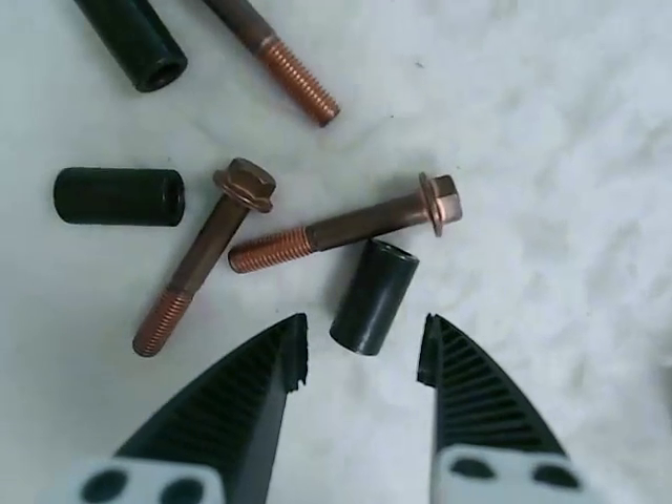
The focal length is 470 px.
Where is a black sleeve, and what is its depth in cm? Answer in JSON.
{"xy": [374, 289], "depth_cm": 14.2}
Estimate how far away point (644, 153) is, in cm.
14.6
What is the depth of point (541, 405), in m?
0.16
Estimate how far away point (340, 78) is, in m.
0.15
